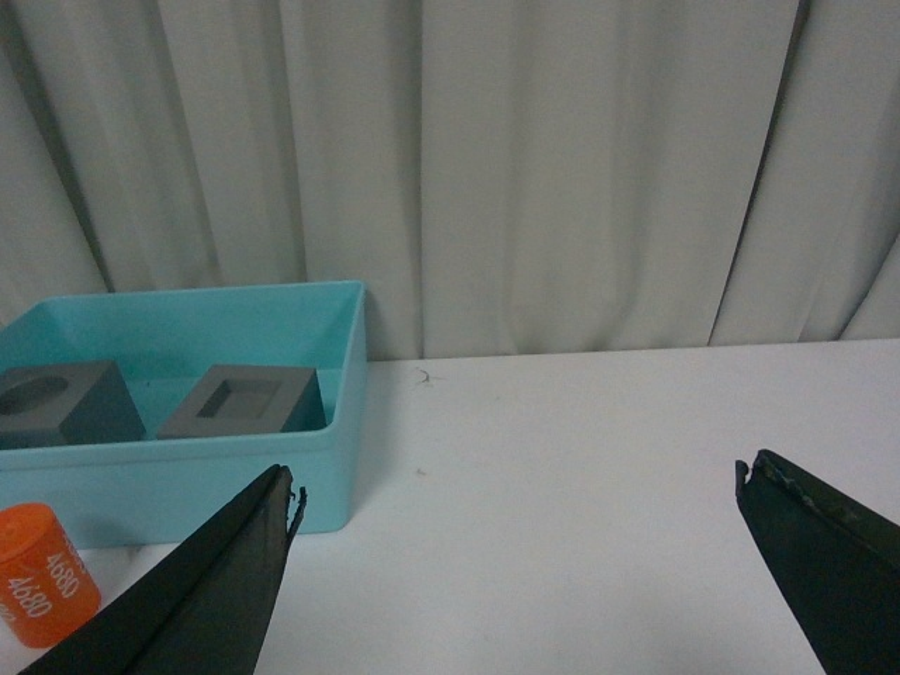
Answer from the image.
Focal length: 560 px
**Question:** Would the blue box at 148,491 appear on the left or right if this photo were shown mirrored?
**Answer:** right

**Question:** Moving the blue box at 148,491 away from the photo's centre by pushing: which side is the pusher on, right or left?
**Answer:** right

**Question:** If the orange cylinder at 48,591 were pushed sideways toward the image's nearest edge, would it go right or left?
**Answer:** left

